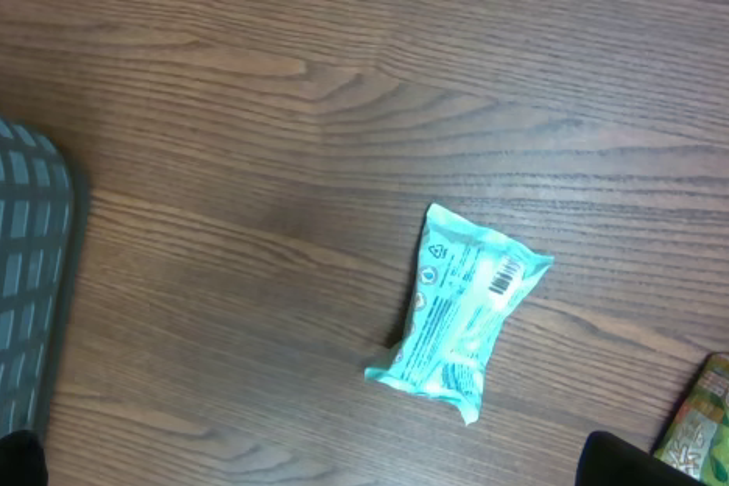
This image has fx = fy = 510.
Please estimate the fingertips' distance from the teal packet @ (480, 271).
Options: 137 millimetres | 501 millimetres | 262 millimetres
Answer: 262 millimetres
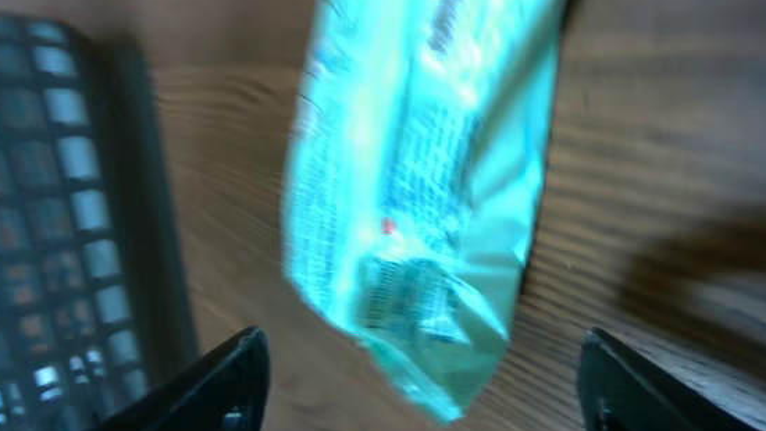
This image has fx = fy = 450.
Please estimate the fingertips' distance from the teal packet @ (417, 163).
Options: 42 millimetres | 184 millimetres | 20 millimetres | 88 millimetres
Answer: 42 millimetres
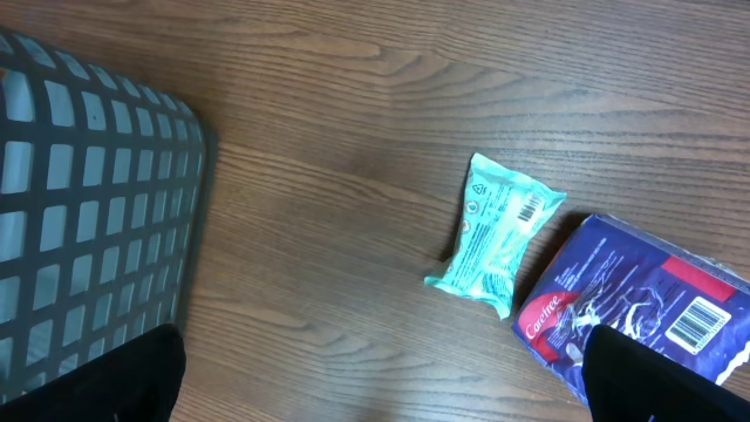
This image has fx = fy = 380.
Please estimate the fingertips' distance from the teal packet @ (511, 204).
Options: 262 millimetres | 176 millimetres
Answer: 262 millimetres
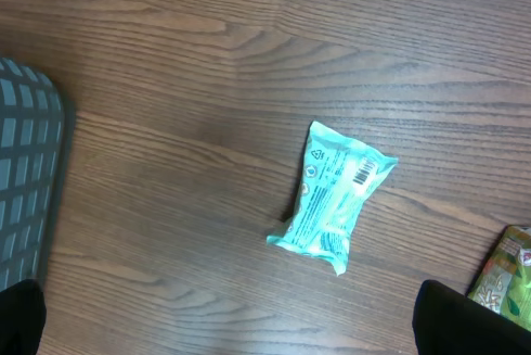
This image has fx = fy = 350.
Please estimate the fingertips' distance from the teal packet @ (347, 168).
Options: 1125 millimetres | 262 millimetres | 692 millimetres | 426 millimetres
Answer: 262 millimetres
